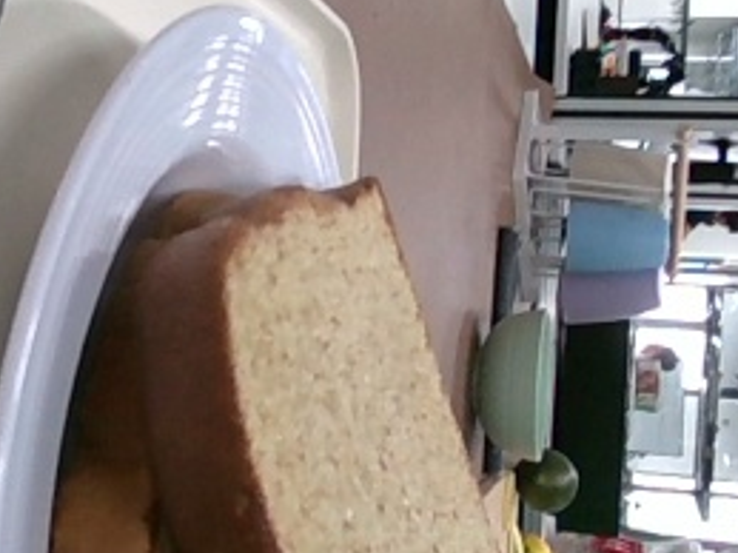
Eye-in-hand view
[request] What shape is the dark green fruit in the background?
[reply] Round
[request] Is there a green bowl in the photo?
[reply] Yes, there is.
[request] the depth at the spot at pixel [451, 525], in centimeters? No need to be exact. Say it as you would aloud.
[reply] Twenty-seven centimetres.
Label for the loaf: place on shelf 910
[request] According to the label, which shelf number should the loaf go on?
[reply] Shelf 910
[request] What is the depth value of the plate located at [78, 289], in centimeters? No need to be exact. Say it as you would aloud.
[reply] Eighteen centimetres.
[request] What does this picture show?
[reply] A sideways view of a brown-crusted loaf of bread or cake on a pale plate, with a green bowl and other kitchen items in the background.
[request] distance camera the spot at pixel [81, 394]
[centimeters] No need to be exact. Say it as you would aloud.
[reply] Nineteen centimetres.
